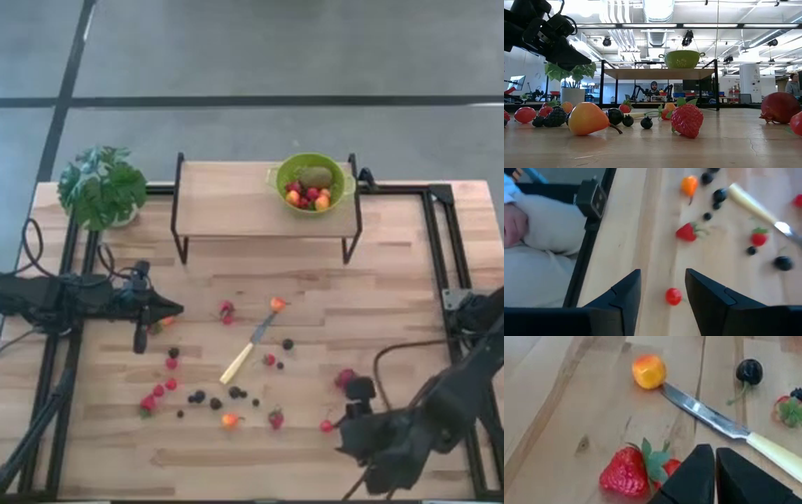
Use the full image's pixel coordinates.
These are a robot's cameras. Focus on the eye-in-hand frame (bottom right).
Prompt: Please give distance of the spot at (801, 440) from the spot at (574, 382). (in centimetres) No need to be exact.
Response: 21 cm.

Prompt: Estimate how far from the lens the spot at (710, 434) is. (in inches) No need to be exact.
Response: 12 in.

